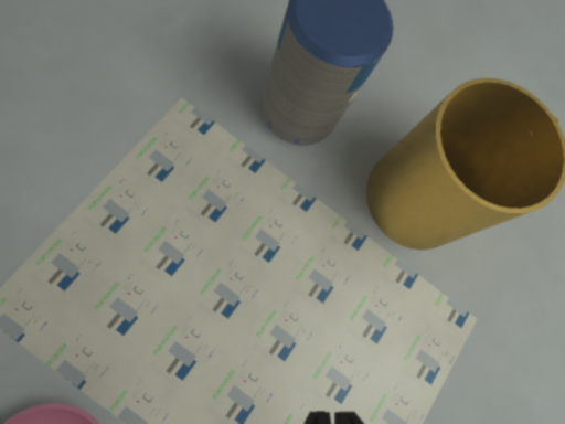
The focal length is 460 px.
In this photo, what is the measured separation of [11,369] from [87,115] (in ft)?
0.611

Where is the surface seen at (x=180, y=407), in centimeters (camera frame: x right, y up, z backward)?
(-6.9, -13.2, -31.0)

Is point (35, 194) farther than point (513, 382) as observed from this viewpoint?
No

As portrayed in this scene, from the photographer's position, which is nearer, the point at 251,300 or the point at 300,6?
the point at 300,6

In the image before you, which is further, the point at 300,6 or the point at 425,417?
the point at 425,417

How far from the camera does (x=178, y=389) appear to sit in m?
0.312

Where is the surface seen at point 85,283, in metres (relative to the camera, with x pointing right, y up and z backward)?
(-0.137, -0.050, -0.319)

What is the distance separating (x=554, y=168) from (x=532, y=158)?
23mm

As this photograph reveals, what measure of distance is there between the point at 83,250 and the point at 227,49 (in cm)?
20.2

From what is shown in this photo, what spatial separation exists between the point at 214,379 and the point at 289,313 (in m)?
0.070

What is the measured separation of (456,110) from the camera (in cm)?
32.3

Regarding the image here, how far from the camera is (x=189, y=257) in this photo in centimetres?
33.7

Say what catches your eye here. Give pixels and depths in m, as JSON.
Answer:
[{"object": "can", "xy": [322, 64], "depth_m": 0.268}, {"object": "mug", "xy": [482, 154], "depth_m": 0.353}]

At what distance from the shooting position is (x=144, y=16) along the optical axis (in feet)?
1.257

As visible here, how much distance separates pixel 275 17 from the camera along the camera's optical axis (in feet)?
1.336

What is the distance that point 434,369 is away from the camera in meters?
0.349

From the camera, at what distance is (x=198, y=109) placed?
1.212 ft

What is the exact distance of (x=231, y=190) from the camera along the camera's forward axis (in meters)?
0.357
